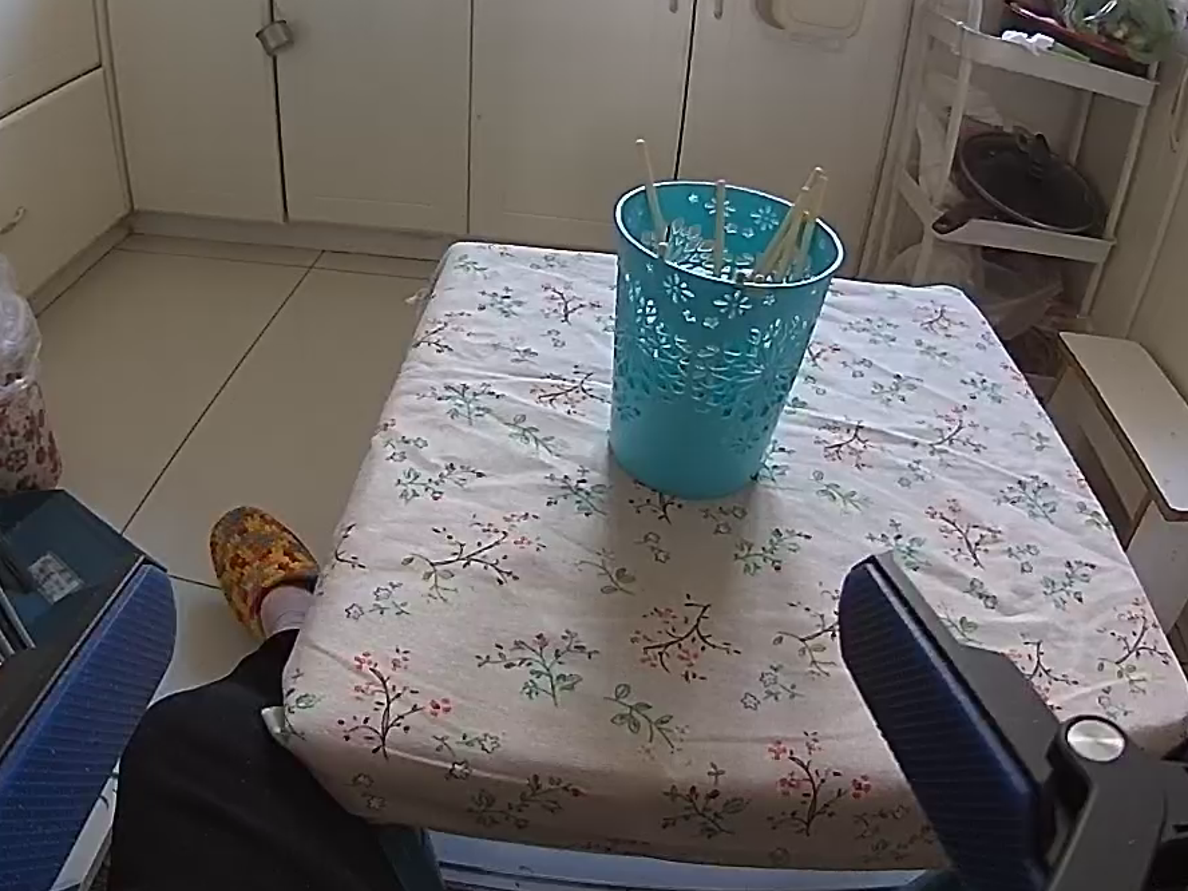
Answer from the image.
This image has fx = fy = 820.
- grip width for the teal perforated holder at column 717, row 347: 11.2 centimetres
- real length of the teal perforated holder at column 717, row 347: 19.8 centimetres
- the floral cloth at column 724, row 601 z distance from camera: 41.8 centimetres
